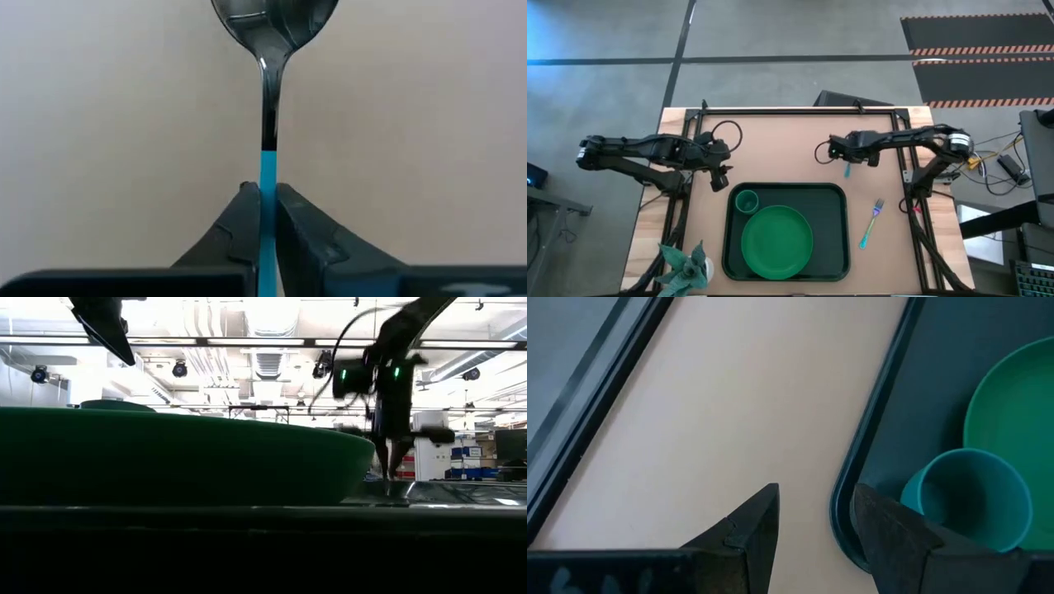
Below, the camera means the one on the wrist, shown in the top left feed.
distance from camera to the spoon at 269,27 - 10 centimeters
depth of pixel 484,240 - 15 centimeters
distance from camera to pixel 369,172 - 14 centimeters
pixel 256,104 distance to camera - 14 centimeters
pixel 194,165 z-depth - 14 centimeters
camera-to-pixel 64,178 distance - 13 centimeters
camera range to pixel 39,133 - 13 centimeters
